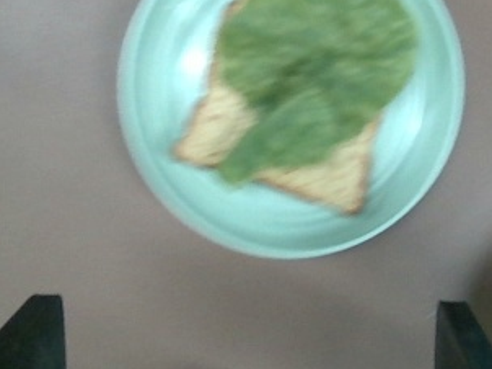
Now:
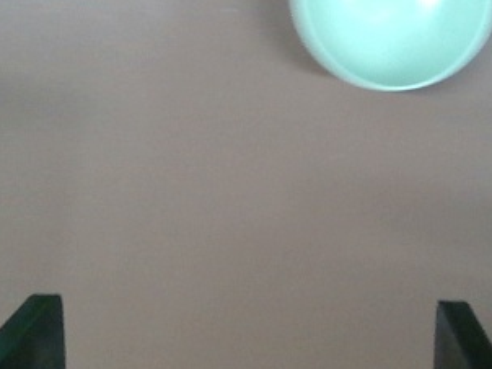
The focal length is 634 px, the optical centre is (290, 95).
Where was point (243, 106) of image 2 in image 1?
out of view
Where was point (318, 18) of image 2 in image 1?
out of view
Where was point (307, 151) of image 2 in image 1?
out of view
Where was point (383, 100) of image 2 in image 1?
out of view
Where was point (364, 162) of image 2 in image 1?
out of view
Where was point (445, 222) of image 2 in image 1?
out of view
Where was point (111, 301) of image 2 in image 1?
out of view
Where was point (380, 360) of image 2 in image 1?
out of view
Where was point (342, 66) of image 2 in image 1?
out of view
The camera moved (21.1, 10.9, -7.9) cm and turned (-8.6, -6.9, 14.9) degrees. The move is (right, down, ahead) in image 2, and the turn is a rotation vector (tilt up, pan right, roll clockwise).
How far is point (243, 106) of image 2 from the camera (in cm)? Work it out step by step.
In image 1: out of view, so can't triangulate
Depth ~ 48.8 cm
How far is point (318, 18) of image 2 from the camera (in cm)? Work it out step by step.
In image 1: out of view, so can't triangulate
Depth ~ 44.2 cm
